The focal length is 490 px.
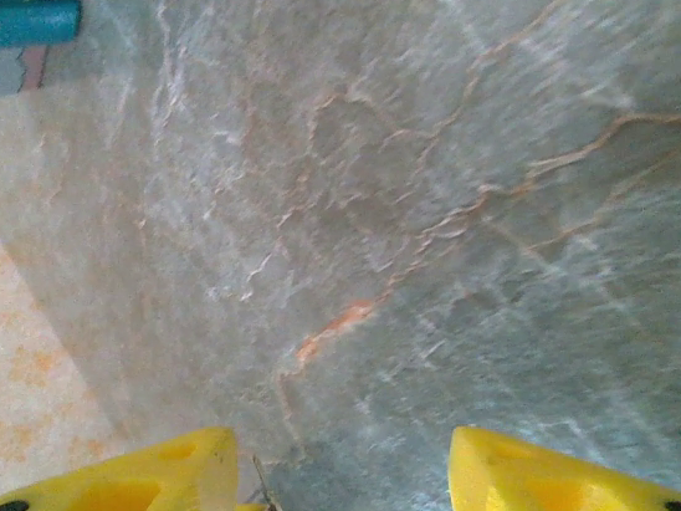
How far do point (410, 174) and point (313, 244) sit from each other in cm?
4.2

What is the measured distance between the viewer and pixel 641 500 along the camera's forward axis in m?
0.06

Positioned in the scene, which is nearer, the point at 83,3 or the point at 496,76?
the point at 496,76

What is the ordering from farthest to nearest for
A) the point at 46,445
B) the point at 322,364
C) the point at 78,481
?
the point at 46,445
the point at 322,364
the point at 78,481

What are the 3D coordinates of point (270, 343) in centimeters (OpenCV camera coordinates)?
(-2.6, 3.2, 17.7)

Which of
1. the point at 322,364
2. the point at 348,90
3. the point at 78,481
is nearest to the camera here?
the point at 78,481

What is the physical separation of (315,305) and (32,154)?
238 mm

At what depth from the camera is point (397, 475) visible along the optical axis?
0.15m

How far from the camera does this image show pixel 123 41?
154mm

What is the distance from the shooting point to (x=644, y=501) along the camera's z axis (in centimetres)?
6.2

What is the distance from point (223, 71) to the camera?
0.411 ft

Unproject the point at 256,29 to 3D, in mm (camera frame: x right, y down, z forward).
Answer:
(-19, -51, 110)

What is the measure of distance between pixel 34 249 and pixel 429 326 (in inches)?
16.74

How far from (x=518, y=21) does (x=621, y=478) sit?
0.07 m

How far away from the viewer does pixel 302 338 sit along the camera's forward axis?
0.16 meters

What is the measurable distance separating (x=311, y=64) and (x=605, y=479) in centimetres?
9.2

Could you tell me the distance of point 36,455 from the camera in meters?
0.63

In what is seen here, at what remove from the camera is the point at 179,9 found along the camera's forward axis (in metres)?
0.13

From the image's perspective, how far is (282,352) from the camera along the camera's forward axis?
172 millimetres

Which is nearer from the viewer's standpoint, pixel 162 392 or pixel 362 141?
pixel 362 141

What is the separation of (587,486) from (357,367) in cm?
8.2

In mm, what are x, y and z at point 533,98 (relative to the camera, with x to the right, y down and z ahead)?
(30, -24, 74)

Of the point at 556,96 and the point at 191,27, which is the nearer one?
the point at 556,96
